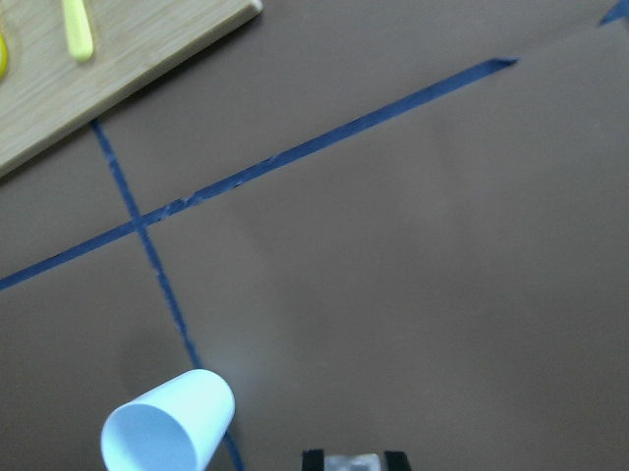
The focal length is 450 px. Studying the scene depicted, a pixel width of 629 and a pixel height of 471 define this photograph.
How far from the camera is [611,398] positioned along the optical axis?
1.035 feet

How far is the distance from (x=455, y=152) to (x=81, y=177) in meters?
0.314

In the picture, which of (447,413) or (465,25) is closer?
(465,25)

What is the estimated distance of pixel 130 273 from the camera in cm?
39.8

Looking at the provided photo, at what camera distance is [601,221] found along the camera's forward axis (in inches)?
12.01

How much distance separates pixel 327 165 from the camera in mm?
345

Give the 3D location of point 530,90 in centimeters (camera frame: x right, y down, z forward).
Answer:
(14.5, -9.7, 30.6)

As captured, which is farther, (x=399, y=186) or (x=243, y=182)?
(x=243, y=182)

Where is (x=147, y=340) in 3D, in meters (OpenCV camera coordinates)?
(-0.148, 0.095, 0.401)

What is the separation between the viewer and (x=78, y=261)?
1.342 feet

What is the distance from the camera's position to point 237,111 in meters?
0.357

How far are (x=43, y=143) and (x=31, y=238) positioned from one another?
91mm

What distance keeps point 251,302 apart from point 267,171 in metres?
0.108

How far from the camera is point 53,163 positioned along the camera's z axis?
40.3cm

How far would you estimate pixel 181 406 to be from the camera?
321mm

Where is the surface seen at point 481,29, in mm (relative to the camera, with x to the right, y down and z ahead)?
(113, -139, 309)

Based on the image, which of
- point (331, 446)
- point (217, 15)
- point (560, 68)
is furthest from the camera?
point (331, 446)

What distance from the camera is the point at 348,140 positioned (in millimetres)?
339

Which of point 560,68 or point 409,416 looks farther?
point 409,416

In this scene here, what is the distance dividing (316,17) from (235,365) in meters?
0.284

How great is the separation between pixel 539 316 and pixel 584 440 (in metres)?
0.095

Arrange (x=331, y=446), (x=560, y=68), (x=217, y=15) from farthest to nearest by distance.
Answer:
(x=331, y=446)
(x=217, y=15)
(x=560, y=68)
